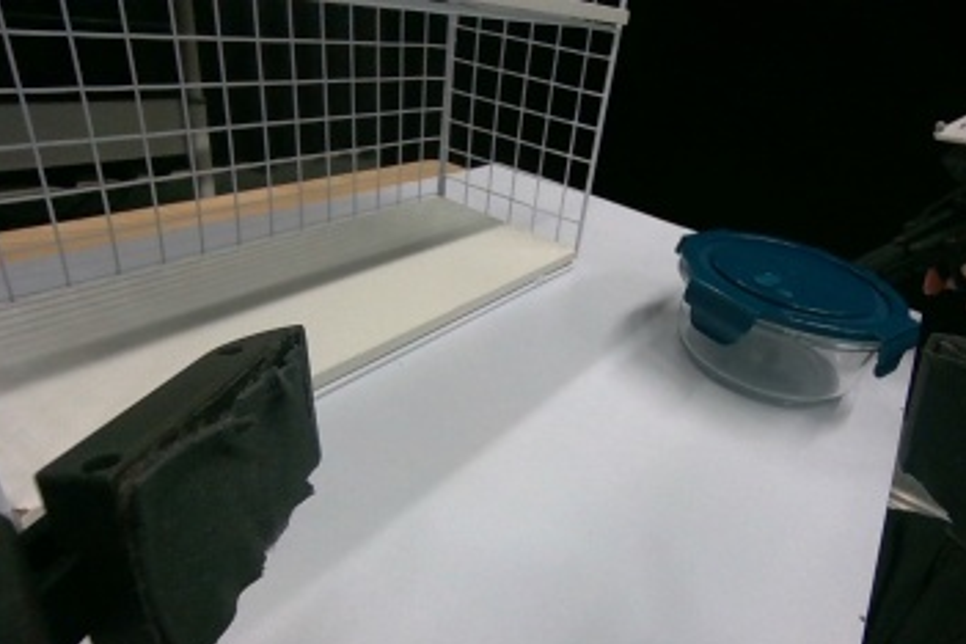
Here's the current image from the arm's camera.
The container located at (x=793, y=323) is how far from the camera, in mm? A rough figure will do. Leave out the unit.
331
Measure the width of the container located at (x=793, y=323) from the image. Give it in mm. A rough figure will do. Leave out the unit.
136
